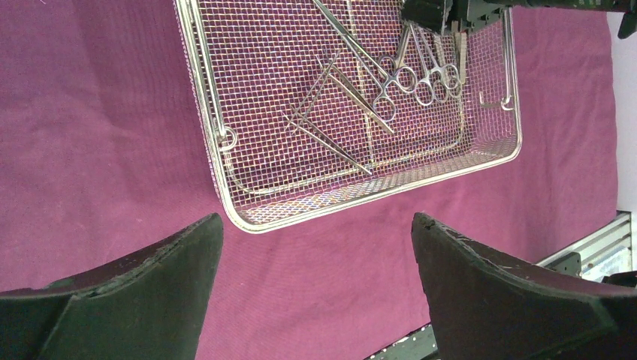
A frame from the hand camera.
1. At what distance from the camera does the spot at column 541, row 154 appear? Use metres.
Around 0.510 metres.
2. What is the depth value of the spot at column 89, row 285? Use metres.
It's roughly 0.069 metres from the lens.
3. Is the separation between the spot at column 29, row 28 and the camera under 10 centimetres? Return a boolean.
False
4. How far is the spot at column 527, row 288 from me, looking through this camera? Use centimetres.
It's 6.7 centimetres away.
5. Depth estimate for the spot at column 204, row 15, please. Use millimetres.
274 millimetres.
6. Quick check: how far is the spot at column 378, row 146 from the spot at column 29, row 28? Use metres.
About 0.311 metres, straight-line.
